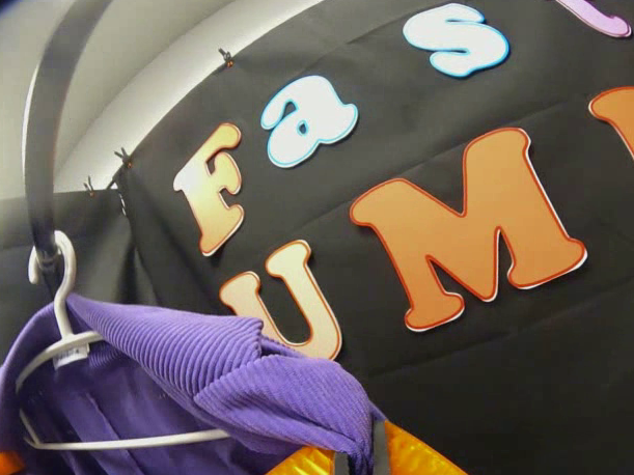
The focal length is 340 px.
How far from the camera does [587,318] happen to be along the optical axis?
0.476 meters

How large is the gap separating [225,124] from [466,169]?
2.030ft

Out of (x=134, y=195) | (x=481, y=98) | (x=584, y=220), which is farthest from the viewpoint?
(x=134, y=195)

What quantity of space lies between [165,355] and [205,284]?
0.737 m

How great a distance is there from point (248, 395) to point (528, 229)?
615mm

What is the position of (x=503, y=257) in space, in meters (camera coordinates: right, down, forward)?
(0.358, 0.035, 0.567)

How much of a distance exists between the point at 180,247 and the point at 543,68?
102.2 centimetres

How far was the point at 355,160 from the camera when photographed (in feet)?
2.300

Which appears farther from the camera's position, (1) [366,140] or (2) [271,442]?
(1) [366,140]

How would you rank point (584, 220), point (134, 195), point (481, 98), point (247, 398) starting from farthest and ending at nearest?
point (134, 195)
point (481, 98)
point (584, 220)
point (247, 398)

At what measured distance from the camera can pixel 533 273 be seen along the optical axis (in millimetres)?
536

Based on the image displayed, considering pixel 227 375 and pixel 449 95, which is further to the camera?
pixel 449 95

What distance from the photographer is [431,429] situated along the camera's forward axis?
60.3 centimetres

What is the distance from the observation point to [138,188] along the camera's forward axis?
3.029ft

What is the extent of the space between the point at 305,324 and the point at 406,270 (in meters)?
0.262

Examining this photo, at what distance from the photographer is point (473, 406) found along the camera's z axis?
22.43 inches

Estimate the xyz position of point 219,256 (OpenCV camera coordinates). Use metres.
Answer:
(-0.246, 0.049, 0.810)

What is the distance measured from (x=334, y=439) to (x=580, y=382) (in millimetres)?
696

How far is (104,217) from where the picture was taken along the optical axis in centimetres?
95.4

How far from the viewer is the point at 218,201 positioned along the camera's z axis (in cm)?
81.5

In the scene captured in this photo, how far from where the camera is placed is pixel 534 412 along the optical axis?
50.6cm

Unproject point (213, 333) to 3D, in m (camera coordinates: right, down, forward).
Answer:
(-0.048, 0.047, 0.139)

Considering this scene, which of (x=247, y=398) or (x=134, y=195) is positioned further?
(x=134, y=195)
